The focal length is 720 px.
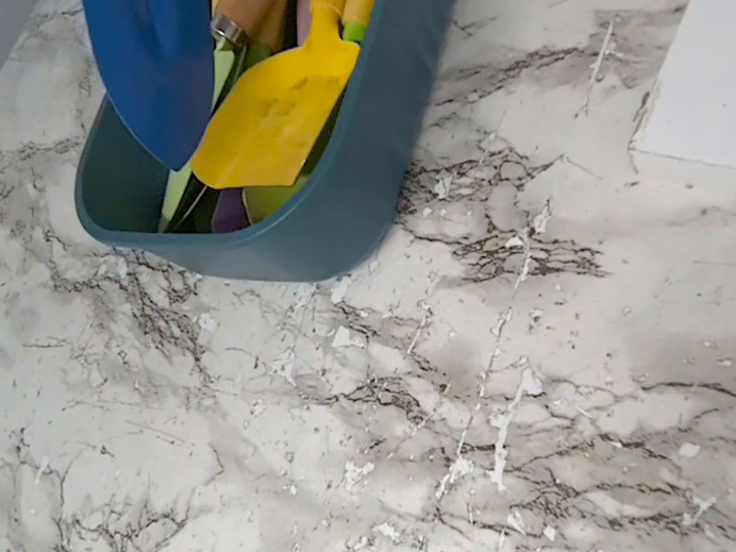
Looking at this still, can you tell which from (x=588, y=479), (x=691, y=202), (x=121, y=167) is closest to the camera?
(x=588, y=479)

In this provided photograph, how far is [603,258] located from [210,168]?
0.179 meters

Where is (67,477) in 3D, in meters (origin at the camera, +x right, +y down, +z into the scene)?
(-0.158, 0.101, 0.391)

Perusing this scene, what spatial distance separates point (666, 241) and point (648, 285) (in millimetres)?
18

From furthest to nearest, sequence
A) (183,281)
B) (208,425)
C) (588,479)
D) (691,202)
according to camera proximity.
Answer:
(183,281) > (208,425) > (691,202) > (588,479)

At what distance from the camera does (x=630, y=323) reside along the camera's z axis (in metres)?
0.260

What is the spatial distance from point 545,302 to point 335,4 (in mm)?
175

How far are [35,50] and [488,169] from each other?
0.440 metres

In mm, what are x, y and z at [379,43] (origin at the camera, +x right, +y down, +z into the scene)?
(6, -89, 301)

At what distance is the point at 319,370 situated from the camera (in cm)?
32.9

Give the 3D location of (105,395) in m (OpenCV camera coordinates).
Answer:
(-0.141, 0.061, 0.401)

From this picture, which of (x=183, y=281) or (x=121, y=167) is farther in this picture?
(x=183, y=281)

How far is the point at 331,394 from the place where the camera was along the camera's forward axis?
0.321m

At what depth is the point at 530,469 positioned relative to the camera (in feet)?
0.846

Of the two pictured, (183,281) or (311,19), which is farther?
(183,281)

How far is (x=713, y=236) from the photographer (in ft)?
0.840

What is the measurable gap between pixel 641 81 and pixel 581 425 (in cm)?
14.1

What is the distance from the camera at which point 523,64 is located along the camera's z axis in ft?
1.105

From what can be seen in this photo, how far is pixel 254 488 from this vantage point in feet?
1.058

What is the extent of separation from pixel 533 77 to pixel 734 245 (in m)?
0.123

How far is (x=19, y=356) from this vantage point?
0.455m

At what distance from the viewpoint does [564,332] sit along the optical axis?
0.272m
